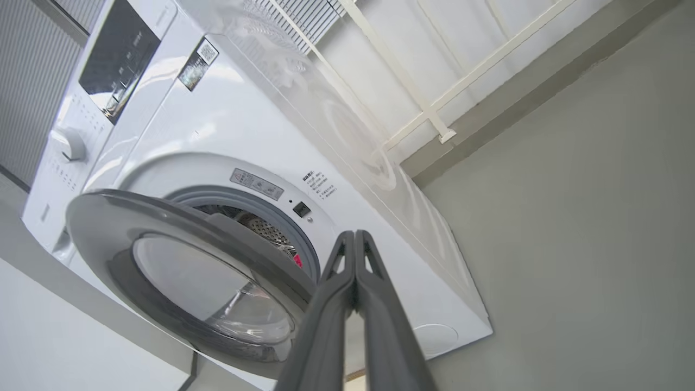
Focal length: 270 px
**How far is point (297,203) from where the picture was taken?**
0.406 metres

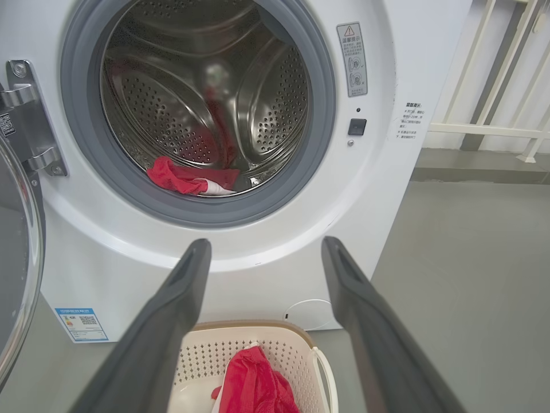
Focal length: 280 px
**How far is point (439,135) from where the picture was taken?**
1.406 metres

